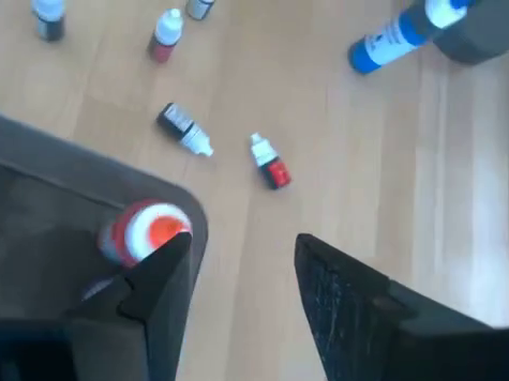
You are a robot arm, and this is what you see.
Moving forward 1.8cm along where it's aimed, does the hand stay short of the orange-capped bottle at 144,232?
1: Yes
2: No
1
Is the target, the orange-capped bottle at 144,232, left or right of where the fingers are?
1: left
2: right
1
